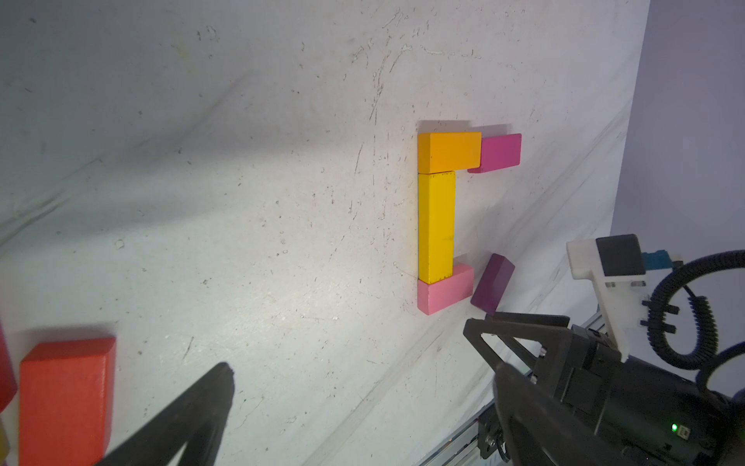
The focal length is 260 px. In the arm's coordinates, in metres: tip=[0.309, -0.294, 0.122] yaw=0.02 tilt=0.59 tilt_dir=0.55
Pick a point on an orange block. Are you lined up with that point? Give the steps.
Orange block: pixel (447, 151)
Spot straight below the gripper: (292, 281)
Gap right in the image: about 0.125 m
Gap up in the image: about 0.087 m
Image right, in the arm's axes = (cos(yaw), sin(yaw)) = (cos(0.02), sin(0.02)) = (1.000, 0.020)
Image up, in the arm's axes = (-sin(yaw), cos(yaw)) = (-0.020, 1.000)
Move = gap right * image right + gap up * image up = 0.125 * (1.000, 0.020) + 0.087 * (-0.020, 1.000) = (0.123, 0.089) m
Target = tip + move = (0.309, -0.294) + (0.123, 0.089) = (0.432, -0.205) m
Length of the move = sqrt(0.123^2 + 0.089^2) = 0.152 m
Lined up (within 0.02 m)? 0.152 >= 0.02, so no
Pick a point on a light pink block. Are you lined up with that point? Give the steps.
Light pink block: pixel (444, 292)
Spot straight below the gripper: (292, 281)
Gap right in the image: about 0.135 m
Gap up in the image: about -0.033 m
Image right, in the arm's axes = (cos(yaw), sin(yaw)) = (cos(0.02), sin(0.02)) = (1.000, 0.020)
Image up, in the arm's axes = (-sin(yaw), cos(yaw)) = (-0.020, 1.000)
Move = gap right * image right + gap up * image up = 0.135 * (1.000, 0.020) + (-0.033) * (-0.020, 1.000) = (0.136, -0.030) m
Target = tip + move = (0.309, -0.294) + (0.136, -0.030) = (0.445, -0.324) m
Length of the move = sqrt(0.136^2 + (-0.030)^2) = 0.139 m
Lined up (within 0.02 m)? 0.139 >= 0.02, so no
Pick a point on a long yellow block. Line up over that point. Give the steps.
Long yellow block: pixel (435, 226)
Spot straight below the gripper: (292, 281)
Gap right in the image: about 0.119 m
Gap up in the image: about 0.029 m
Image right, in the arm's axes = (cos(yaw), sin(yaw)) = (cos(0.02), sin(0.02)) = (1.000, 0.020)
Image up, in the arm's axes = (-sin(yaw), cos(yaw)) = (-0.020, 1.000)
Move = gap right * image right + gap up * image up = 0.119 * (1.000, 0.020) + 0.029 * (-0.020, 1.000) = (0.118, 0.031) m
Target = tip + move = (0.309, -0.294) + (0.118, 0.031) = (0.427, -0.263) m
Length of the move = sqrt(0.118^2 + 0.031^2) = 0.122 m
Lined up before moving (within 0.02 m)? 0.122 >= 0.02, so no
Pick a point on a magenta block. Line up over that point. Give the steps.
Magenta block: pixel (500, 149)
Spot straight below the gripper: (292, 281)
Gap right in the image: about 0.195 m
Gap up in the image: about 0.090 m
Image right, in the arm's axes = (cos(yaw), sin(yaw)) = (cos(0.02), sin(0.02)) = (1.000, 0.020)
Image up, in the arm's axes = (-sin(yaw), cos(yaw)) = (-0.020, 1.000)
Move = gap right * image right + gap up * image up = 0.195 * (1.000, 0.020) + 0.090 * (-0.020, 1.000) = (0.193, 0.094) m
Target = tip + move = (0.309, -0.294) + (0.193, 0.094) = (0.502, -0.200) m
Length of the move = sqrt(0.193^2 + 0.094^2) = 0.215 m
Lined up before moving (within 0.02 m)? 0.215 >= 0.02, so no
